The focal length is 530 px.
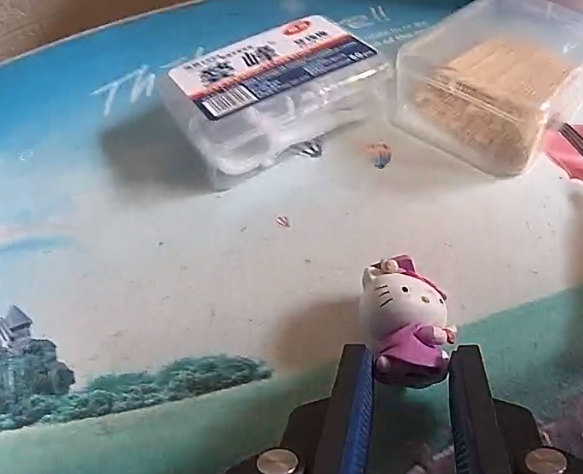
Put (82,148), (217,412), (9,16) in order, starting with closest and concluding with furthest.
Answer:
(217,412) → (82,148) → (9,16)

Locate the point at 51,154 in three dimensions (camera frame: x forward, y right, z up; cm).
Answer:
(20.9, -10.5, 3.4)

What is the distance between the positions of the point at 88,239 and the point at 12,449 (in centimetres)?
7.6

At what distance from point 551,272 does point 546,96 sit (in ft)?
0.212

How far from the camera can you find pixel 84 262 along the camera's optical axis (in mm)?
169

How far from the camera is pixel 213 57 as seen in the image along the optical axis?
194 mm

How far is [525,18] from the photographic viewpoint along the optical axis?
19.8 centimetres

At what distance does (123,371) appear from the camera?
143 millimetres

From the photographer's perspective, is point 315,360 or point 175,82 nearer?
point 315,360

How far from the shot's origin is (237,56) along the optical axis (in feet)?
0.634

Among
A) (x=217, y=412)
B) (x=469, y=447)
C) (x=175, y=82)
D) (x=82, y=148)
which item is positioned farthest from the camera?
(x=82, y=148)

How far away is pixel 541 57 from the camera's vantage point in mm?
183

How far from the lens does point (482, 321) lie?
141mm

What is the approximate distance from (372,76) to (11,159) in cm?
15.9

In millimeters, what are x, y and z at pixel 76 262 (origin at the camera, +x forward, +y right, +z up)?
(170, -74, -9)

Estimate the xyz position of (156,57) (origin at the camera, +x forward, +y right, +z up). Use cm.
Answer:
(24.8, -7.0, 8.7)

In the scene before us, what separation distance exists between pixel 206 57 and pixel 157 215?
63 mm

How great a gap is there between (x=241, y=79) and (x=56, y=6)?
63.6 centimetres

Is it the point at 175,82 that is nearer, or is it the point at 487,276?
the point at 487,276

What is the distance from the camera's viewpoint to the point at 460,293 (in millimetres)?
147

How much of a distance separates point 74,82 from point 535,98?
212 millimetres

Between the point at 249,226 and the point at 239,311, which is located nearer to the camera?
the point at 239,311

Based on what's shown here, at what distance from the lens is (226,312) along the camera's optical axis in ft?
0.499
